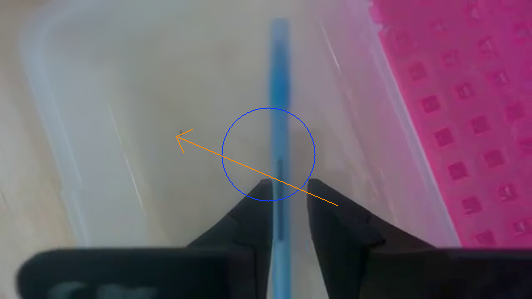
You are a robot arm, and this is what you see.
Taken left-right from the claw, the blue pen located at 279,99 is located 0.4 centimetres to the left.
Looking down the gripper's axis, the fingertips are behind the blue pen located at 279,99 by 3.9 centimetres.
